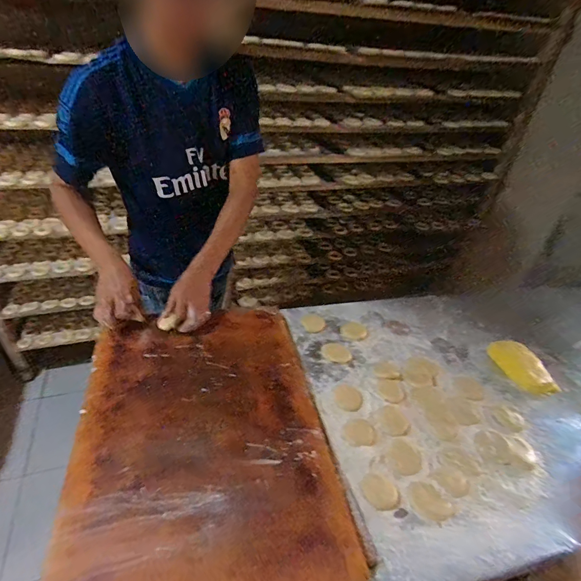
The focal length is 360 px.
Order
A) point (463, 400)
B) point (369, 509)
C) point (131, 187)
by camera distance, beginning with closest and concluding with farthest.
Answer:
point (369, 509), point (463, 400), point (131, 187)

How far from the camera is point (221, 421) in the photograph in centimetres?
65.6

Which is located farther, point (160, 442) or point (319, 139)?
point (319, 139)

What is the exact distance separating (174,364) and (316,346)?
33.2 centimetres

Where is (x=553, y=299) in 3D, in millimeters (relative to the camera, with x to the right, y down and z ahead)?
(811, 28, 1174)

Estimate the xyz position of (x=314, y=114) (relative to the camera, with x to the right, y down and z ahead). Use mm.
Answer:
(98, -742, 1563)

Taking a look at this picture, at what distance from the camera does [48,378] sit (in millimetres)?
1741

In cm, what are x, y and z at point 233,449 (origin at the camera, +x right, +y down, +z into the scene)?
(-9.9, 27.4, 61.5)

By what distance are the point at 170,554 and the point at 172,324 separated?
453mm

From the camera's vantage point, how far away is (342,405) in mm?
729

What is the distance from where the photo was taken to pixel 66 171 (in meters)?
0.828

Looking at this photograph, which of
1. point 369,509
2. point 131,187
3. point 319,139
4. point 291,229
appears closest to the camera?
point 369,509

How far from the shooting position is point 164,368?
29.54 inches

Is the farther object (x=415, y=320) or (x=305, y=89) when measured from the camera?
(x=305, y=89)

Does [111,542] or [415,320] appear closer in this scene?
[111,542]

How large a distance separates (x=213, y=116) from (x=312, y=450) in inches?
31.02

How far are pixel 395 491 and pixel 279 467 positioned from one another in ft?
0.642

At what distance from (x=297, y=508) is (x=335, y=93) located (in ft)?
4.974

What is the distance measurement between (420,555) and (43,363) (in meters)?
1.949

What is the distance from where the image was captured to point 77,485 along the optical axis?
535 millimetres

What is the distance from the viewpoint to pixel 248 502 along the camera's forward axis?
1.806 ft

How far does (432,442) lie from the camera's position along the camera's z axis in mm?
678

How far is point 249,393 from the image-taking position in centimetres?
71.4
